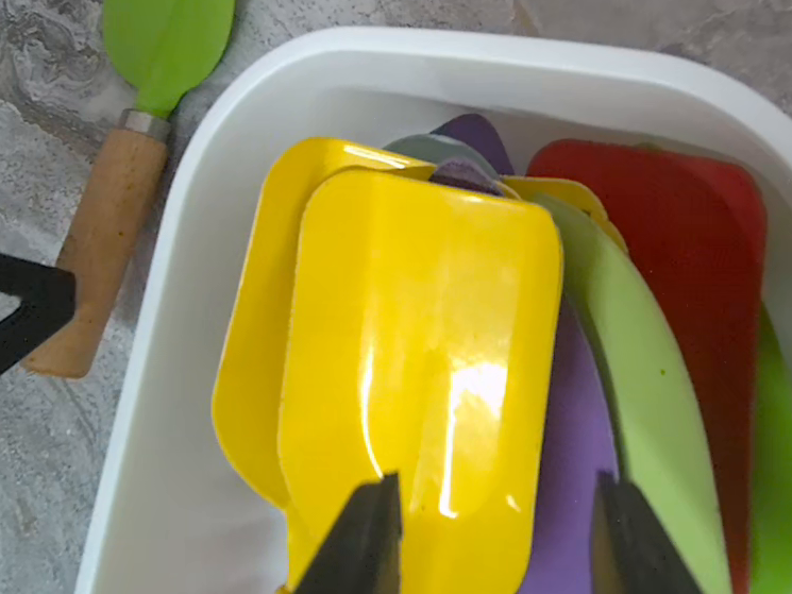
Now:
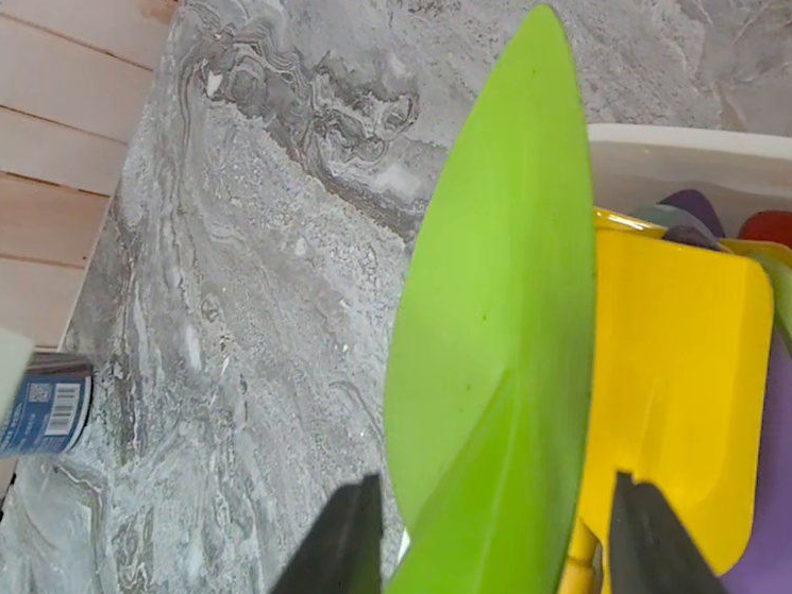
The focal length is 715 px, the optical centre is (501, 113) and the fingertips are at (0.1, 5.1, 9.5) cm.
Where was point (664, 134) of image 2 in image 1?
[446, 41]
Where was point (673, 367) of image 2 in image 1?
[435, 356]
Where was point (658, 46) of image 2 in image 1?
out of view
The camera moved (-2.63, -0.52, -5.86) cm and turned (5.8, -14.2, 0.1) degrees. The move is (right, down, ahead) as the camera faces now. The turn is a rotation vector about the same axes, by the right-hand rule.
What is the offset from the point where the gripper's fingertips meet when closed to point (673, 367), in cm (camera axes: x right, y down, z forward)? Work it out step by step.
Same point in image 1: (435, 356)
Lens distortion: small
Without the rotation = (435, 356) rotated by (-5.8, 14.2, -0.1) degrees = (615, 443)
Shift in y = 443 - 367 = 76 px
Pixels from centre = 443 - 113 = 330 px
Depth = (focal length * move down - pixels from centre * move ahead) / shift = (715 * (-0.52) - 330 * (-5.86)) / 76 = (-371.8 - (-1933.8)) / 76 = 1562 / 76 = 20.6 cm
Right of the camera: about 5.0 cm
Down from the camera: about 6.8 cm
From the fingertips = (right, down, depth) - fingertips = (5.0, 6.8, 20.6) - (0.1, 5.1, 9.5) = (4.9, 1.7, 11.1) cm
If I closed now, would that point be between the fingertips? no
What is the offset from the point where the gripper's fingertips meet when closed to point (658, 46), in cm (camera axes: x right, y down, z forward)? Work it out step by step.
Same point in image 1: out of view, so can't triangulate
Estimated depth: about 30.3 cm
Right of the camera = (x - centre x) * depth / focal length = (658 - 501) * 30.3 / 715 = 6.7 cm
Down from the camera = (y - centre y) * depth / focal length = (46 - 113) * 30.3 / 715 = -2.8 cm
From the fingertips = (right, down, depth) - fingertips = (6.7, -2.8, 30.3) - (0.1, 5.1, 9.5) = (6.6, -7.9, 20.8) cm
If I closed now, would that point be between the fingertips? no
